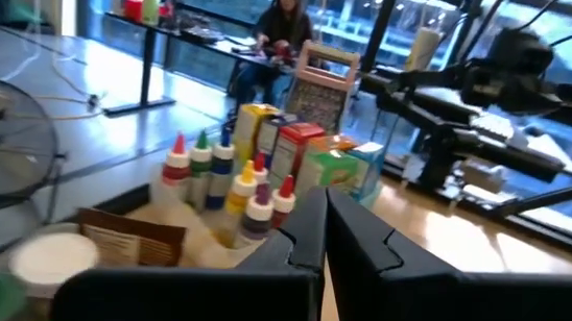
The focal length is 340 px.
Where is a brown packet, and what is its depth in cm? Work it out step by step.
Pixel: (136, 243)
Endpoints: (81, 234), (180, 254)
Size in pixels = sqrt((180 - 81)**2 + (254 - 234)**2) = 101 px
Physical size ~ 7.5 cm
Distance = focal length * physical size / size in pixels = 340 * 7.5 / 101 = 25.2 cm
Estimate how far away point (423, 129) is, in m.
0.764
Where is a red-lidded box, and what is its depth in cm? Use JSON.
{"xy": [295, 133], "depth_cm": 51.6}
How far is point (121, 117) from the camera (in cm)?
276.7
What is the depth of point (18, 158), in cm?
141.1
